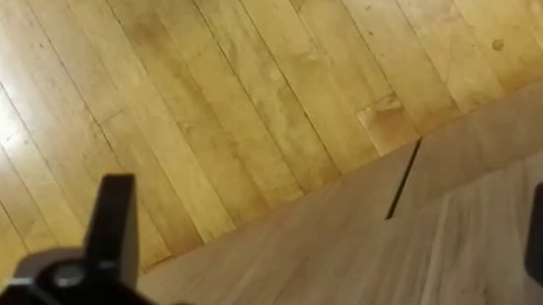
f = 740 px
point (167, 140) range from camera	120 cm
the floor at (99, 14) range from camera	118 cm
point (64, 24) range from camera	120 cm
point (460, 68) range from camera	107 cm
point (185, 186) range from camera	121 cm
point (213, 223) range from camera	121 cm
